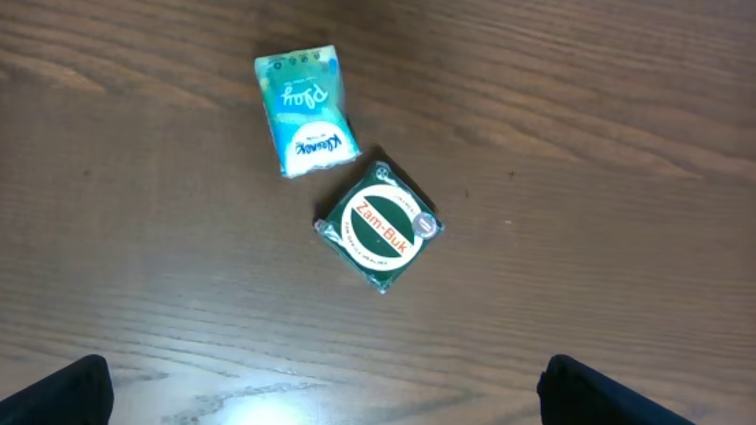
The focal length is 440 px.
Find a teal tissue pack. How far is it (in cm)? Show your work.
Pixel: (300, 74)
Endpoints: (293, 51), (323, 167)
Span in the image = √((323 − 293)² + (167 − 51)²) = 120 px
Real span ≈ 7.4 cm
Depth = focal length × real span / span in the image = 440 × 7.4 / 120 = 27.1 cm
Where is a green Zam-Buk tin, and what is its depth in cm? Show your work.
Pixel: (379, 226)
Endpoints: (348, 260), (413, 192)
Span in the image = √((413 − 348)² + (260 − 192)²) = 94 px
Real span ≈ 6.2 cm
Depth = focal length × real span / span in the image = 440 × 6.2 / 94 = 29.0 cm
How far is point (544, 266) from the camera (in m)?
0.330
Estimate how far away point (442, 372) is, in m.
0.321
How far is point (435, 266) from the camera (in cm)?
32.0
